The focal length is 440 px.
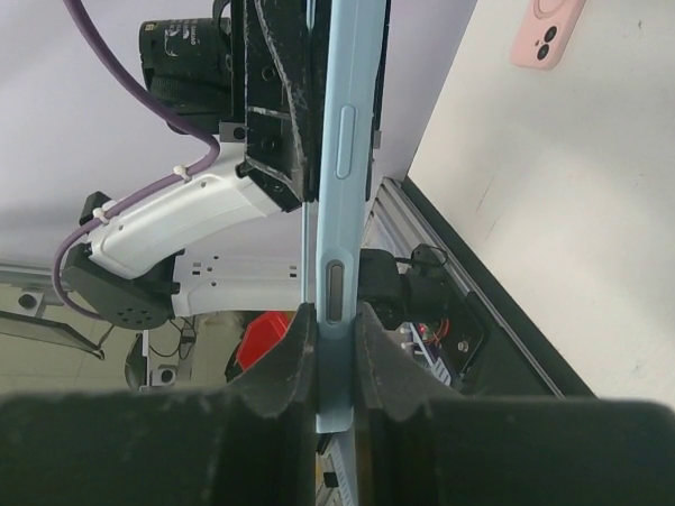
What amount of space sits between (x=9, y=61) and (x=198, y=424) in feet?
2.473

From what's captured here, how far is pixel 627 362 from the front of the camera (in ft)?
1.117

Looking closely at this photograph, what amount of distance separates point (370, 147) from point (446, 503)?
0.093 metres

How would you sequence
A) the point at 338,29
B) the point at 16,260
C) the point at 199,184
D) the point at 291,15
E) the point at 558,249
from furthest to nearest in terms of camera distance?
the point at 16,260, the point at 558,249, the point at 199,184, the point at 291,15, the point at 338,29

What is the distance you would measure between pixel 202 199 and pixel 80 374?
9.541 feet

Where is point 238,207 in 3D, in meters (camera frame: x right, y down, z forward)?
(-0.076, -0.036, 0.339)

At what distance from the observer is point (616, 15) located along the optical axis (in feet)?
1.295

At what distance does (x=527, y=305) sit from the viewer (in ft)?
1.473

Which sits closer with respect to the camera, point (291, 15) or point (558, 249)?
point (291, 15)

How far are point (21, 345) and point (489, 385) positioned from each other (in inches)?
123.70

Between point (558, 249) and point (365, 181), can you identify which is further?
point (558, 249)

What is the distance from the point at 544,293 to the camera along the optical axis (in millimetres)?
430

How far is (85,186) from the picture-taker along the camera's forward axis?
27.87 inches

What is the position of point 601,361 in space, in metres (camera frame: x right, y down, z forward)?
(0.222, 0.092, 0.362)

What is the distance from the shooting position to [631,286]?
0.346m

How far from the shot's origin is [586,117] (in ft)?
1.344

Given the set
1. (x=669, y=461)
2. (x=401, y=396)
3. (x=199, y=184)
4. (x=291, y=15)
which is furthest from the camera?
(x=199, y=184)

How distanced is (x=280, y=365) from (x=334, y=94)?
0.063m

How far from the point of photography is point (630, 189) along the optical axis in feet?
1.177

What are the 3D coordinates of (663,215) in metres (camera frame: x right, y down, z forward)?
(0.250, -0.028, 0.330)

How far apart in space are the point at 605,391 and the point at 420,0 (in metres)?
0.593

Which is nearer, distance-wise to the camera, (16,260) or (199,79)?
(199,79)

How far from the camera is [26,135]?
646 mm
